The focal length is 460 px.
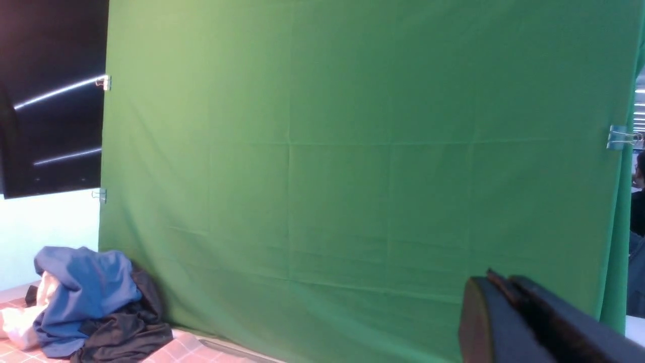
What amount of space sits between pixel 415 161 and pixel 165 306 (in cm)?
62.4

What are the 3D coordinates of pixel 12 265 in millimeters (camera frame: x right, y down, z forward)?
(-729, 187, 1077)

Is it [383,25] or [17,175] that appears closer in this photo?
[383,25]

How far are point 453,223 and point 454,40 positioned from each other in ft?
0.901

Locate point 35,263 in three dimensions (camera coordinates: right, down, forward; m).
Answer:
(-0.566, 0.151, 0.903)

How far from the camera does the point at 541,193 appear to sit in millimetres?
646

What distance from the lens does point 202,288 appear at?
939 millimetres

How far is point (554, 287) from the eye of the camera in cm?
65.3

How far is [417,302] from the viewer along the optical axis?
2.449 ft

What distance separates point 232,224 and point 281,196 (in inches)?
4.96

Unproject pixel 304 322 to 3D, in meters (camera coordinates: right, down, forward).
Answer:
(-0.033, 0.250, 0.838)

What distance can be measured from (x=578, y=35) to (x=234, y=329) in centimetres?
76.7

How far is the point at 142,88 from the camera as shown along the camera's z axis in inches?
37.81

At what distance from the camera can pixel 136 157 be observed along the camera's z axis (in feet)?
3.232

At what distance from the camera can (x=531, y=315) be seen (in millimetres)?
103

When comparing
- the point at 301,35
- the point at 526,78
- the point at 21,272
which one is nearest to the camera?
the point at 526,78

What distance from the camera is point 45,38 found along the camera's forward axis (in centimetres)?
102.6

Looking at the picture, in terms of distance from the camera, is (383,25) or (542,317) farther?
(383,25)

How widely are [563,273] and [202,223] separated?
0.640 meters

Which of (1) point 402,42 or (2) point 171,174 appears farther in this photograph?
(2) point 171,174

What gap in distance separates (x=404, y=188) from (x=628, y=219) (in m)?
0.303

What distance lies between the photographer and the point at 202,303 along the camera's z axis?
3.059ft

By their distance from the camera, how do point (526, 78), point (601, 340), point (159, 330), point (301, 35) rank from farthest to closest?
1. point (159, 330)
2. point (301, 35)
3. point (526, 78)
4. point (601, 340)
